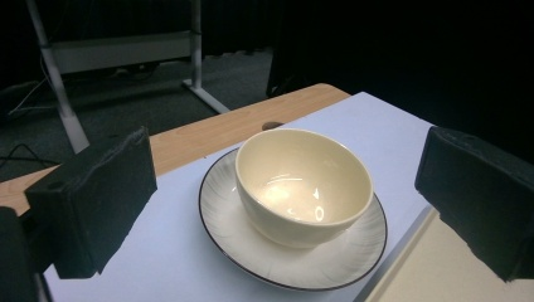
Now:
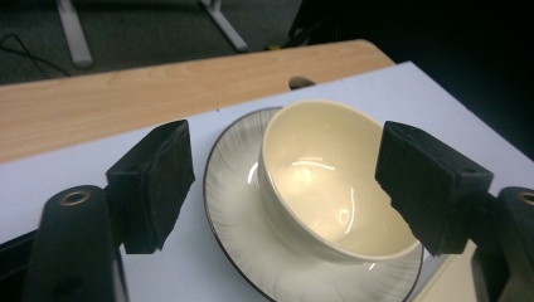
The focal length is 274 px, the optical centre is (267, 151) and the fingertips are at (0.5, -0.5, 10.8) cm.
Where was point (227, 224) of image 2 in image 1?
[224, 236]
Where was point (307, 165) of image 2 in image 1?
[281, 181]
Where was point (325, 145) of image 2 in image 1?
[290, 162]
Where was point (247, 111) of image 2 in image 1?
[227, 151]
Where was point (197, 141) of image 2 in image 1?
[190, 183]
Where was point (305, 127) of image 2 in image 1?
[270, 151]
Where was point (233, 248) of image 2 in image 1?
[232, 251]
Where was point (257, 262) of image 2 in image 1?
[253, 260]
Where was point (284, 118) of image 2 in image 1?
[251, 146]
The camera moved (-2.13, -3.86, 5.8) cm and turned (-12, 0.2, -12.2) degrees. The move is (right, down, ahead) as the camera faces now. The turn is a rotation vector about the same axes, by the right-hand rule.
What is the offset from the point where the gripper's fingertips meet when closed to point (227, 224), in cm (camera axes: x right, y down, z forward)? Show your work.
Same point in image 1: (224, 236)
Lens distortion: small
Corrected for the turn = (224, 236) rotated by (12, -0.2, 12.2) degrees = (214, 166)
Disparity in y = 166 - 224 = -58 px
Pixels from centre = 166 - 151 = 15 px
Depth = (focal length * move down - pixels from centre * move ahead) / disparity = (274 * (-3.86) - 15 * 5.8) / (-58) = (-1057.64 - 87) / (-58) = -1144.64 / (-58) = 19.7 cm
Right of the camera = (x - centre x) * depth / focal length = (227 - 267) * 19.7 / 274 = -2.9 cm
Down from the camera = (y - centre y) * depth / focal length = (224 - 151) * 19.7 / 274 = 5.2 cm
From the fingertips = (right, down, depth) - fingertips = (-2.9, 5.2, 19.7) - (0.5, -0.5, 10.8) = (-3.4, 5.7, 8.9) cm
Is that point where the fingertips would close? no
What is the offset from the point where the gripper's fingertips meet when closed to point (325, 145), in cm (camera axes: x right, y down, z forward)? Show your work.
Same point in image 1: (290, 162)
Lens distortion: small
Corrected for the turn = (290, 162) rotated by (12, -0.2, 12.2) degrees = (293, 109)
Disparity in y = 109 - 145 = -36 px
Pixels from centre = 109 - 151 = -42 px
Depth = (focal length * move down - pixels from centre * move ahead) / disparity = (274 * (-3.86) - (-42) * 5.8) / (-36) = (-1057.64 - (-243.6)) / (-36) = -814.04 / (-36) = 22.6 cm
Right of the camera = (x - centre x) * depth / focal length = (325 - 267) * 22.6 / 274 = 4.8 cm
Down from the camera = (y - centre y) * depth / focal length = (145 - 151) * 22.6 / 274 = -0.5 cm
From the fingertips = (right, down, depth) - fingertips = (4.8, -0.5, 22.6) - (0.5, -0.5, 10.8) = (4.3, 0.0, 11.8) cm
Is that point where the fingertips would close? no
